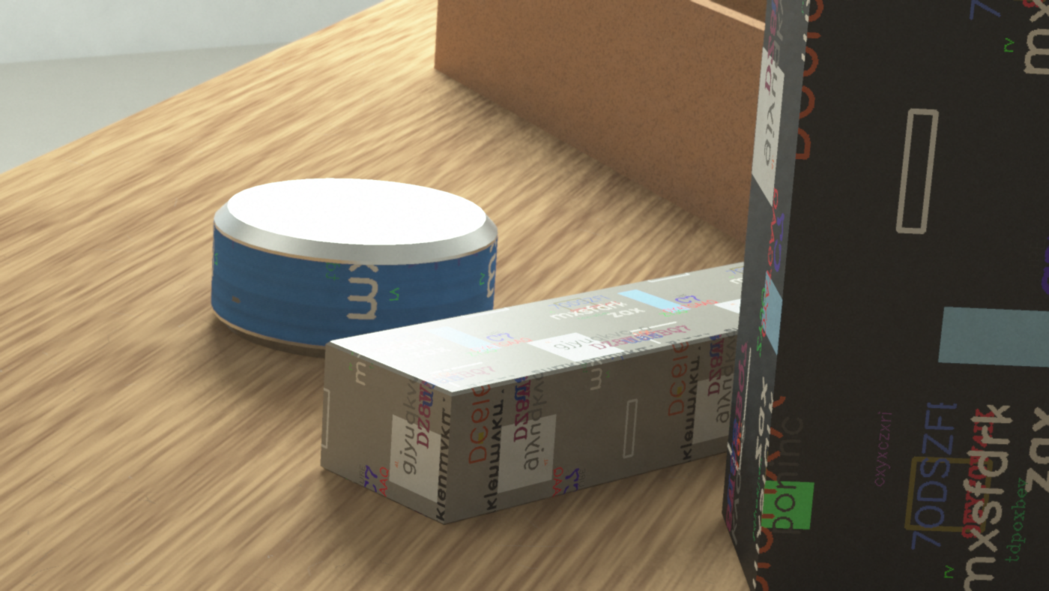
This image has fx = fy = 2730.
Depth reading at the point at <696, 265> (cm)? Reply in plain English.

About 91.4 centimetres.

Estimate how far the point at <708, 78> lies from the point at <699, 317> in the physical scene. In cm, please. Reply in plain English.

I get 24.8 centimetres.

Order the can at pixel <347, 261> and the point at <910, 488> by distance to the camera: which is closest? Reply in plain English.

the point at <910, 488>

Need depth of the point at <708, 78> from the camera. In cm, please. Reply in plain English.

Maybe 96.4 centimetres.

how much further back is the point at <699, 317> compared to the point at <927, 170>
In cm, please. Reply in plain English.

That's about 12.8 centimetres.

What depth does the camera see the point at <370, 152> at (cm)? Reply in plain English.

I'd estimate 104.3 centimetres.

